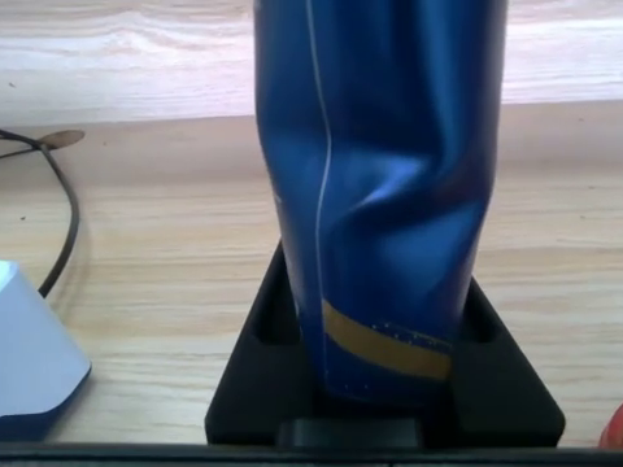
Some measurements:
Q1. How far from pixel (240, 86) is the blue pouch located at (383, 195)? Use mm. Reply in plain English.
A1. In the real scene, the blue pouch located at (383, 195) and pixel (240, 86) are separated by 389 mm, point to point.

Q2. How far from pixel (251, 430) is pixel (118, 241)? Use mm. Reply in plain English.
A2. In the real scene, pixel (118, 241) and pixel (251, 430) are separated by 245 mm, point to point.

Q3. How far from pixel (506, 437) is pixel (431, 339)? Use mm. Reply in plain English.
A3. In the real scene, pixel (431, 339) and pixel (506, 437) are separated by 19 mm, point to point.

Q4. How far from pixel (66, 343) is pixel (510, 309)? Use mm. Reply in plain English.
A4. In the real scene, pixel (510, 309) and pixel (66, 343) are separated by 205 mm, point to point.

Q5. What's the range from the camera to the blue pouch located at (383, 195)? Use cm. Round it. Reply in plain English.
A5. From the lens, the blue pouch located at (383, 195) is about 5 cm away.

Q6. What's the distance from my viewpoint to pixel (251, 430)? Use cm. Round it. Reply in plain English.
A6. The estimated depth of pixel (251, 430) from the camera is 7 cm.

